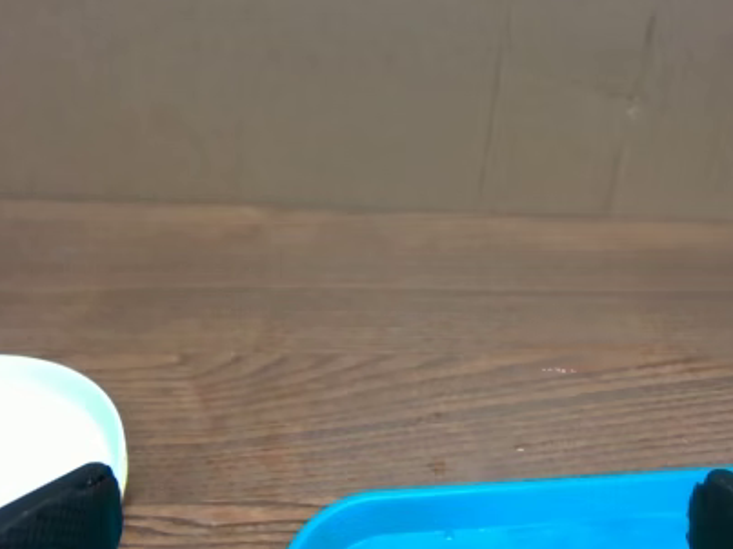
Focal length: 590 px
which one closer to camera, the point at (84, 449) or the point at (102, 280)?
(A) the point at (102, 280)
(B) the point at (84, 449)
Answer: (B)
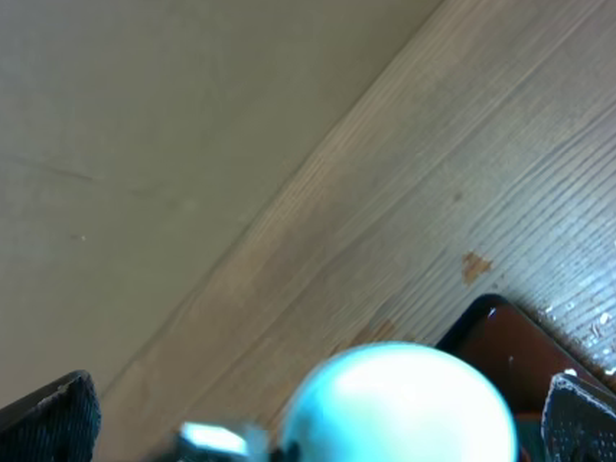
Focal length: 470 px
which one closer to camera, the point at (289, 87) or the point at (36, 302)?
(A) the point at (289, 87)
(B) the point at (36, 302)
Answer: (A)
